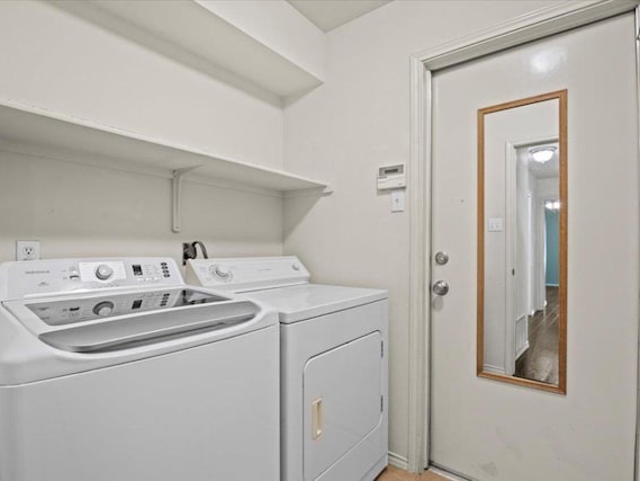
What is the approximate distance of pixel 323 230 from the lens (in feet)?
6.97

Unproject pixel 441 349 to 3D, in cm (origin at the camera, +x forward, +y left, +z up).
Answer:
(180, -65, -59)

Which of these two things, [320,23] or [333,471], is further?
[320,23]

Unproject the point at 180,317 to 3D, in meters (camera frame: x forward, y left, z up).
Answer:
(0.91, 0.39, -0.22)

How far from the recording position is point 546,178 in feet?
5.10

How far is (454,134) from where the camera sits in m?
1.78

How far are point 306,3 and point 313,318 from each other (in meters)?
1.79

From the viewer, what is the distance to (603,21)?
143 cm

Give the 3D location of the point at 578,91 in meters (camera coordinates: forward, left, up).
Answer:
(1.47, -1.12, 0.64)

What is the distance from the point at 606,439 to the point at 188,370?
1.69 m

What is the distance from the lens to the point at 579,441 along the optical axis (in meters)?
1.45

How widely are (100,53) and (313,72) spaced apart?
1.14 metres

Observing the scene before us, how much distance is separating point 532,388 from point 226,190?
188 cm

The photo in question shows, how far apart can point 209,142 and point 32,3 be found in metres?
0.87

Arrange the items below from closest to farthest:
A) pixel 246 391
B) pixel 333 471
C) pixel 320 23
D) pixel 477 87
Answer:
pixel 246 391 → pixel 333 471 → pixel 477 87 → pixel 320 23

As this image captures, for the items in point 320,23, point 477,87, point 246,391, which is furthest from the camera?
point 320,23

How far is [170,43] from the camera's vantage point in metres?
1.68

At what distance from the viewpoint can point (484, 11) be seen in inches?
63.2

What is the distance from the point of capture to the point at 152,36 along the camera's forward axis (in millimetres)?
1612

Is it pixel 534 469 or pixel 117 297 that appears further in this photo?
pixel 534 469

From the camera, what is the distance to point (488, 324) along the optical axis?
1.70m

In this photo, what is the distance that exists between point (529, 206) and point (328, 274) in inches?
44.2

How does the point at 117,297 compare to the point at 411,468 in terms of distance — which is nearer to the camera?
the point at 117,297
